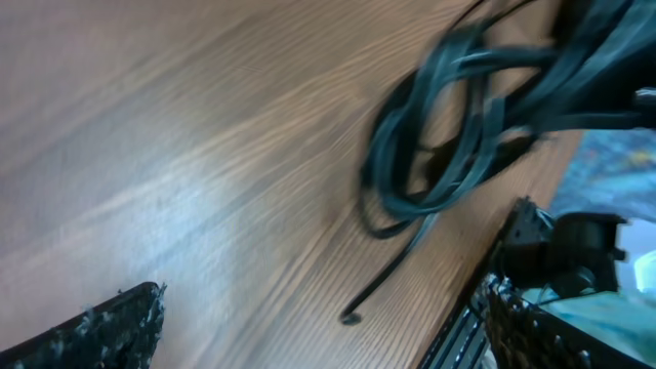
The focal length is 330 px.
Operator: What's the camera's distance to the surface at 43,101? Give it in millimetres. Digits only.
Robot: 322
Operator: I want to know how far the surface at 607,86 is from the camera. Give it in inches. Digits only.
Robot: 5.7
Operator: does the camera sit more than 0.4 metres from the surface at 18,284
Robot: no
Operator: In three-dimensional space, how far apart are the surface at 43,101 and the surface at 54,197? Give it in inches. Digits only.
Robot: 3.9
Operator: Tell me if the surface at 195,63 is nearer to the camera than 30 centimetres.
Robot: no
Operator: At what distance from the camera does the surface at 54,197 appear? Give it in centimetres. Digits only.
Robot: 30.3
